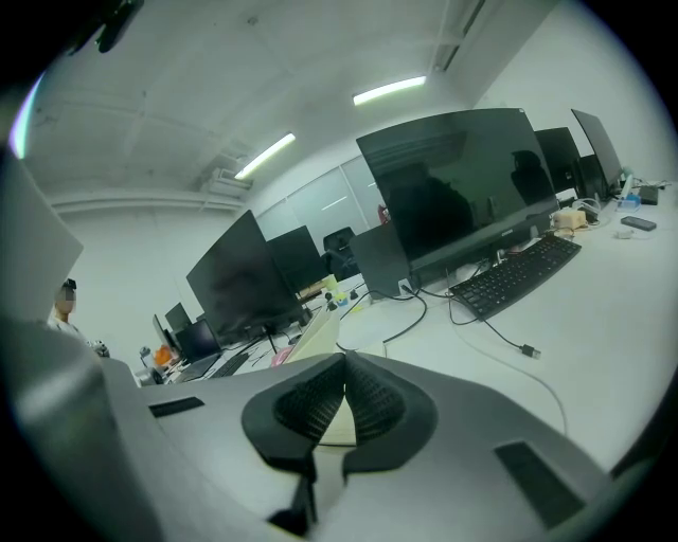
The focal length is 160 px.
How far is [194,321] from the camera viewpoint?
198.6 centimetres

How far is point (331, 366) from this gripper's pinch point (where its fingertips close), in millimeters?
21

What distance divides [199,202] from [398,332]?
3800 millimetres

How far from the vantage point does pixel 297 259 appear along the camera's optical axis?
1009 millimetres

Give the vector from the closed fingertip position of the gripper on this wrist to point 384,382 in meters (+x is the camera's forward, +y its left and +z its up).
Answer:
(-0.041, -0.027, 0.000)

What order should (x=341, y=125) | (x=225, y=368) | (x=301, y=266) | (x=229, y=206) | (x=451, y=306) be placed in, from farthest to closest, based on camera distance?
(x=229, y=206) > (x=341, y=125) > (x=301, y=266) > (x=225, y=368) > (x=451, y=306)

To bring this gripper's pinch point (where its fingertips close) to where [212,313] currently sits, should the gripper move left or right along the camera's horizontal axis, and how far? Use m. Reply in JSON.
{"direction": "left", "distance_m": 0.654}

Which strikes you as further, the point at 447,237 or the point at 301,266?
the point at 301,266

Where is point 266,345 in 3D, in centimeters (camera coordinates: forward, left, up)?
(62.2, 32.4, -32.4)

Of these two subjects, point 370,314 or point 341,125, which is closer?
point 370,314

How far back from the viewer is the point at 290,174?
3.054 metres

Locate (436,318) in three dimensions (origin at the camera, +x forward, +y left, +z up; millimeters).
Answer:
(347, -230, -115)

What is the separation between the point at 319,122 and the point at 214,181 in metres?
2.442

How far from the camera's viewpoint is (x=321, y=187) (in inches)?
118.39

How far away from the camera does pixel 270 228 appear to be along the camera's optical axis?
341.8 centimetres

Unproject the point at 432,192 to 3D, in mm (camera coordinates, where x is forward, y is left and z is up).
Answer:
(338, -222, 191)

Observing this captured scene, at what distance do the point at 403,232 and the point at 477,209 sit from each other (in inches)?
8.53

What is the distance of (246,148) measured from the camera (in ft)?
8.381

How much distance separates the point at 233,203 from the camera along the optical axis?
123.80 inches

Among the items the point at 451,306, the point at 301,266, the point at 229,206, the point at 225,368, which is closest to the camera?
the point at 451,306

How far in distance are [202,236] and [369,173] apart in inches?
138.41

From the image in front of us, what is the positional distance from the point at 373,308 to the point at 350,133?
353.1 centimetres

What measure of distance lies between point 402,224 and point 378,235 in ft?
0.491

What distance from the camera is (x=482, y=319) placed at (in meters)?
0.254

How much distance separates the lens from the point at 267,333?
0.695 meters

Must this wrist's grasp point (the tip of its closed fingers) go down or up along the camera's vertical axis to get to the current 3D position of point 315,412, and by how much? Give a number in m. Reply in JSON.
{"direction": "down", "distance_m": 0.023}
